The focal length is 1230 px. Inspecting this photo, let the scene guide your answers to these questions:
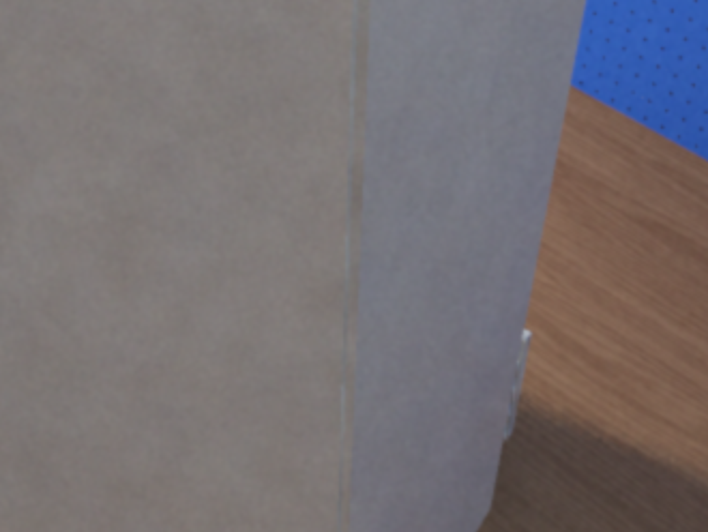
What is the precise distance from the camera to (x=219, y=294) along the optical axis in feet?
1.803

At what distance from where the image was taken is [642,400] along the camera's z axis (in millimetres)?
1076

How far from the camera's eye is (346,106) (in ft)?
1.453

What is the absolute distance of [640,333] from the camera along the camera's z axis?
113.3 cm

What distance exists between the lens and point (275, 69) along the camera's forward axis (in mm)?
449
